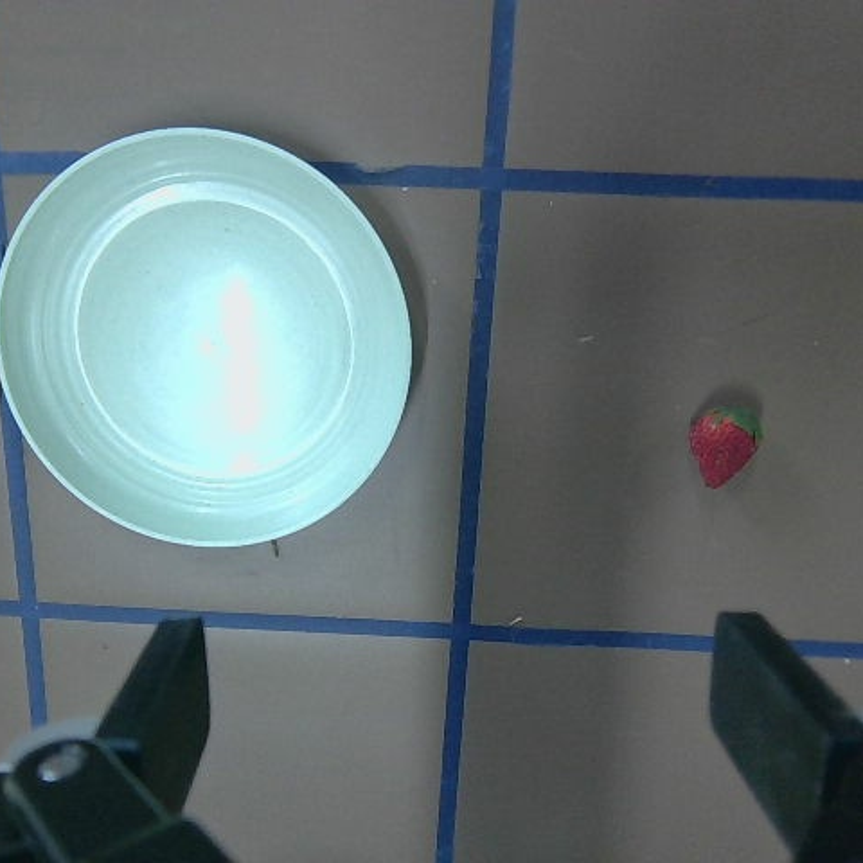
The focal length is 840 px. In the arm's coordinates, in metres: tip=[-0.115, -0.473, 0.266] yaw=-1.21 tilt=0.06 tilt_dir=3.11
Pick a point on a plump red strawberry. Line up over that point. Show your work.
Plump red strawberry: at (729, 432)
Going straight down, the gripper lands at: (443, 367)
Gap right in the picture: about 0.133 m
Gap up in the picture: about -0.027 m
Picture right, in the arm's axes = (cos(yaw), sin(yaw)) = (cos(-1.21), sin(-1.21)) = (0.353, -0.936)
Picture up, in the arm's axes = (-sin(yaw), cos(yaw)) = (0.936, 0.353)
Move = gap right * picture right + gap up * picture up = 0.133 * (0.353, -0.936) + (-0.027) * (0.936, 0.353) = (0.022, -0.134) m
Goal = tip + move = (-0.115, -0.473) + (0.022, -0.134) = (-0.093, -0.607) m
Distance to move = sqrt(0.022^2 + (-0.134)^2) = 0.136 m
Lined up before the move (within 0.02 m)? 0.136 >= 0.02, so no
